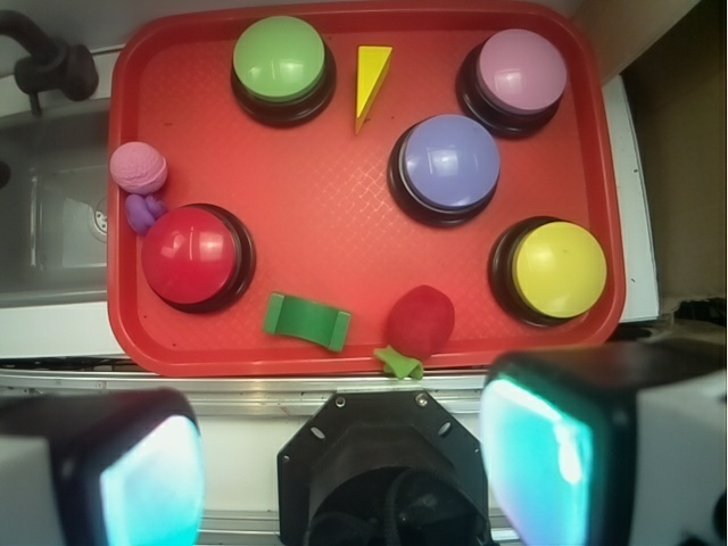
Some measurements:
Query: Depth to the pink ball @ (139, 167), please.
Result: Approximately 27.7 centimeters
Query: Can you tell how far the red button @ (190, 255) is from the camera?
Result: Approximately 26.8 centimeters
Query: How far would I have to move to get from the point at (236, 154) to the pink button @ (521, 72) in a straight line?
Result: Approximately 23.6 centimeters
Query: Find the depth of the pink button @ (521, 72).
Result: Approximately 27.9 centimeters
Query: How much is the distance from the purple blob @ (143, 212) to the red button @ (190, 255)?
Result: Approximately 5.7 centimeters
Query: Is the purple blob @ (143, 212) less than 40 centimeters away from where the picture was taken? Write 1 for yes and 0 for no.
Result: 1
